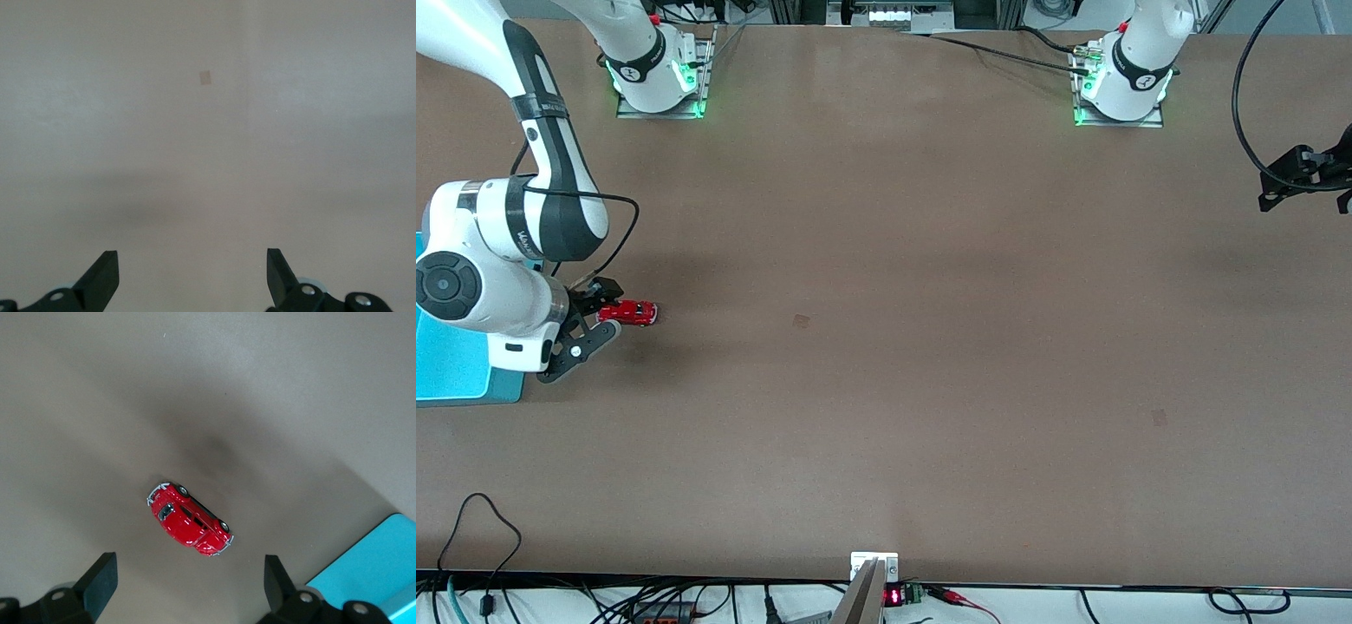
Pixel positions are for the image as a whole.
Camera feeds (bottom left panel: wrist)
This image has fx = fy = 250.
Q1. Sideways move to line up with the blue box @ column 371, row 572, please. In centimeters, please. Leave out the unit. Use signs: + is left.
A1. -19.0

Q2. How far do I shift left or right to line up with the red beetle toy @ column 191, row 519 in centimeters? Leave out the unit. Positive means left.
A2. 0.9

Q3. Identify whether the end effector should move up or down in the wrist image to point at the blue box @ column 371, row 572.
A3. down

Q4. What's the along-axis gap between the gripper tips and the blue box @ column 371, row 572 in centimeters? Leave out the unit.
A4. 10.2

